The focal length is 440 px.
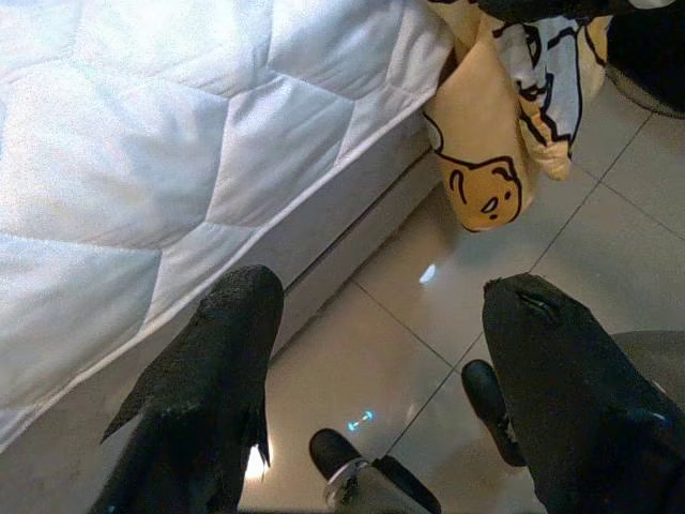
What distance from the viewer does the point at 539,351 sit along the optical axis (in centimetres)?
7.7

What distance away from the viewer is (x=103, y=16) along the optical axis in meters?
0.27

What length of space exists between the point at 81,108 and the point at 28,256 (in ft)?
0.29

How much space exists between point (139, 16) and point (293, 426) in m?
0.63

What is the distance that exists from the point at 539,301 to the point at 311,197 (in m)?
0.32

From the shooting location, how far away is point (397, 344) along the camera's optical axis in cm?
79.4

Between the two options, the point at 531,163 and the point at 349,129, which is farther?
the point at 531,163

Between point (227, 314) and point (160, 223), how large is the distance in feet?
0.76

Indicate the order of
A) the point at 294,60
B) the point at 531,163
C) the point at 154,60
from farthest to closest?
the point at 531,163, the point at 294,60, the point at 154,60

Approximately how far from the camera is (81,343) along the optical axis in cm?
28.4

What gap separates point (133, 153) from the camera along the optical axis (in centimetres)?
26.2

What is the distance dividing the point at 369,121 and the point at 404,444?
568 millimetres

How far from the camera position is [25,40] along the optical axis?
255mm

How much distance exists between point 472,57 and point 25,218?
0.34m

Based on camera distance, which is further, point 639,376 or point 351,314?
point 351,314

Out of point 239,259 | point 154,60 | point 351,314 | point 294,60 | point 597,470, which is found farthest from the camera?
point 351,314

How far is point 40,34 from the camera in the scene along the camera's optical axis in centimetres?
25.7

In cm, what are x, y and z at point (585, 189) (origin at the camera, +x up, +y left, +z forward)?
(15.0, -50.9, 92.6)

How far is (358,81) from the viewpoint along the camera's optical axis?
0.35m

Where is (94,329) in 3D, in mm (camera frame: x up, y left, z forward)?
(-46, 166, 287)

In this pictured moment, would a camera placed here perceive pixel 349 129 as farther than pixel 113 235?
Yes

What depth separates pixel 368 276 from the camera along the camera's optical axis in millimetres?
832

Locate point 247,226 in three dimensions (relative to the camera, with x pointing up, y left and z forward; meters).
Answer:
(0.026, 0.077, 0.344)
